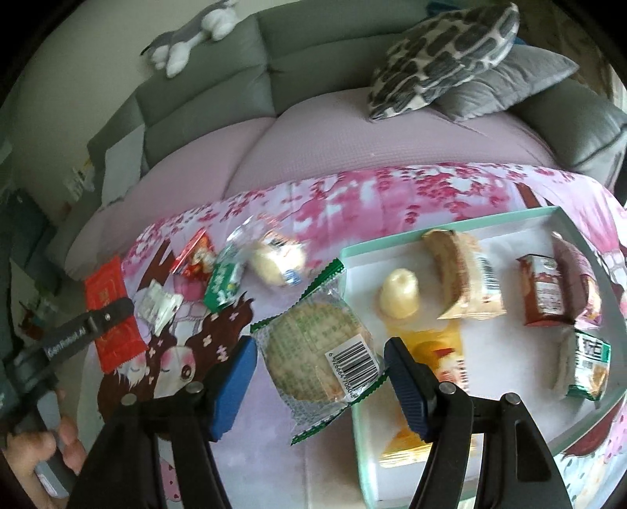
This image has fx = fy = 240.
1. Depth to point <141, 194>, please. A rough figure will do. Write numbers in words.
twenty-seven inches
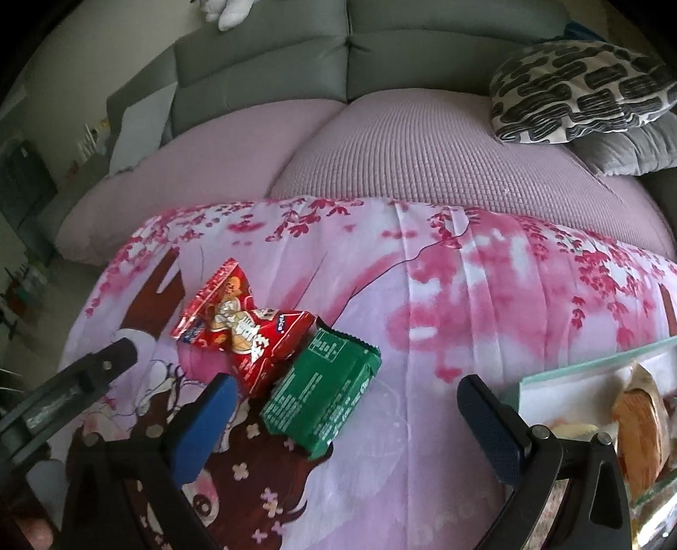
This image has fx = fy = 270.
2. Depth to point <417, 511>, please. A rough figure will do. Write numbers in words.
four inches
